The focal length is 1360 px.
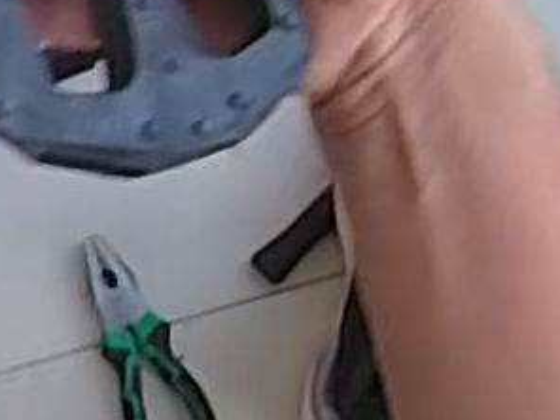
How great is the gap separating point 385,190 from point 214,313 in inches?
21.92

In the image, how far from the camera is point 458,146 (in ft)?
1.16

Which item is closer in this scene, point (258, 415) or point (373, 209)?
point (373, 209)

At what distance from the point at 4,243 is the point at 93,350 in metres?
0.09

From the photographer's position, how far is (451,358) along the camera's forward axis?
35.7 cm

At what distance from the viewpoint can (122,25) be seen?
322 mm

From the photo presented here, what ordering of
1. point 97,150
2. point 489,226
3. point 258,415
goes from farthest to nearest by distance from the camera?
point 258,415
point 489,226
point 97,150

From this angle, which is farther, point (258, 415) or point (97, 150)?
point (258, 415)

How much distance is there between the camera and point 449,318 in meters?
0.36

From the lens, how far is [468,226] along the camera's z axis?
13.89 inches

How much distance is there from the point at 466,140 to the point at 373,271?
4.6 centimetres

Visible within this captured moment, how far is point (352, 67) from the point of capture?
361 mm

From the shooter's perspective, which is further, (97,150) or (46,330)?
(46,330)

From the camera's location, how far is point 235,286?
2.976 ft

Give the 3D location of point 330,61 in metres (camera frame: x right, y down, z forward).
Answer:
(0.013, -0.039, 0.358)

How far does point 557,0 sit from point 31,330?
417 millimetres

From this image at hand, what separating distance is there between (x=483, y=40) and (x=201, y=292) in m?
0.57

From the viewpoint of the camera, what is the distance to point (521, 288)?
349 mm

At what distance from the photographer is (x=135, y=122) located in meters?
0.32

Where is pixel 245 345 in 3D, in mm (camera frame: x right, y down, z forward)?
(-23, 90, 909)

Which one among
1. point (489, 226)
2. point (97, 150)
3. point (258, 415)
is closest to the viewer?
point (97, 150)

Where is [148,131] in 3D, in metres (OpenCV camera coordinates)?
(-0.030, -0.018, 0.317)
